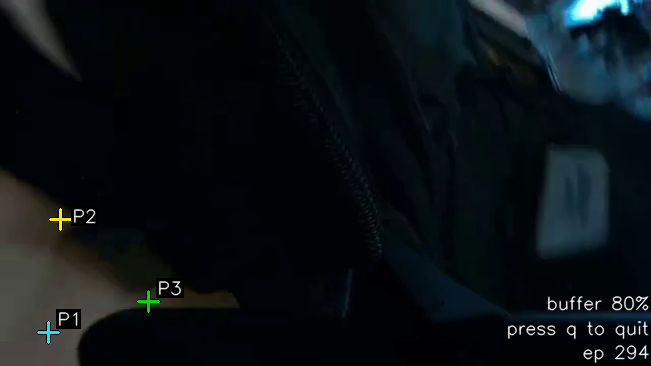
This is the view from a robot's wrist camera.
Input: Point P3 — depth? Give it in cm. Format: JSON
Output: {"result_cm": 18.0}
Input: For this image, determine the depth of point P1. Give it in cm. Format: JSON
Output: {"result_cm": 15.6}
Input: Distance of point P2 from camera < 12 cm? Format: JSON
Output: {"result": false}
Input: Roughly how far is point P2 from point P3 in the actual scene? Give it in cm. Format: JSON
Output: {"result_cm": 6.4}
